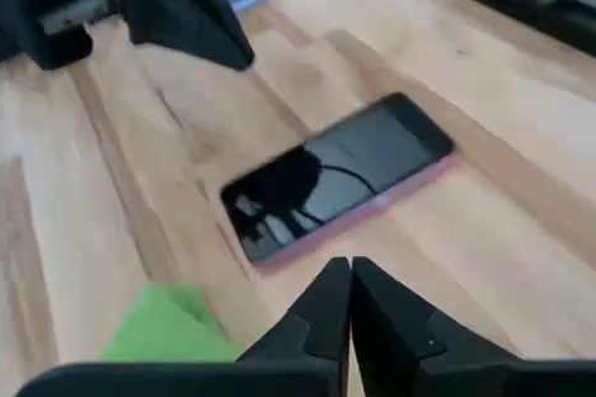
Which half of the picture would contain the part of the microfiber cloth at (169,332), left or right, after a flip that keeps the left and right edges where they are? -> left
Splitting the image down the middle, would the right piece hold more or less of the microfiber cloth at (169,332) than the left piece? -> less
